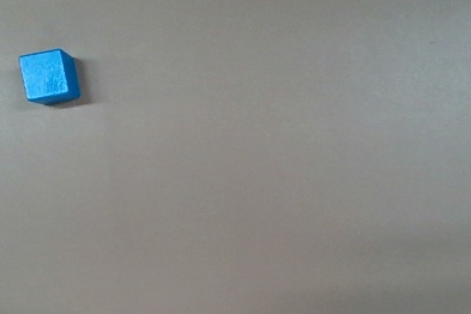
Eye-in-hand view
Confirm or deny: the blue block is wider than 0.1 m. no
